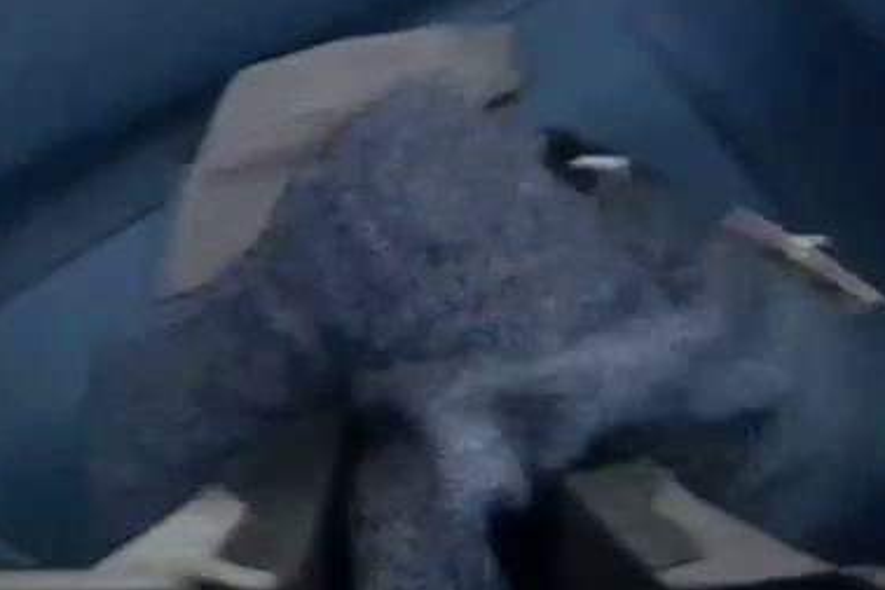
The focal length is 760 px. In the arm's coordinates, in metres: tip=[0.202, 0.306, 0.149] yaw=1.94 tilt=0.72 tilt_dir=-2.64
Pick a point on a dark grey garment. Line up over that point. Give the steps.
Dark grey garment: at (469, 366)
Going straight down, the gripper lands at: (427, 424)
Error right in the picture ≈ 0.006 m
Error up in the picture ≈ 0.002 m
Picture right, in the arm's axes = (cos(yaw), sin(yaw)) = (cos(1.94), sin(1.94)) = (-0.361, 0.933)
Picture up, in the arm's axes = (-sin(yaw), cos(yaw)) = (-0.933, -0.361)
Move = error right × picture right + error up × picture up = 0.006 × (-0.361, 0.933) + 0.002 × (-0.933, -0.361) = (-0.004, 0.005) m
Target = tip + move = (0.202, 0.306) + (-0.004, 0.005) = (0.198, 0.311) m
Length of the move = √((-0.004)² + 0.005²) = 0.006 m
Already lined up (within 0.02 m)? 0.006 < 0.02, so yes
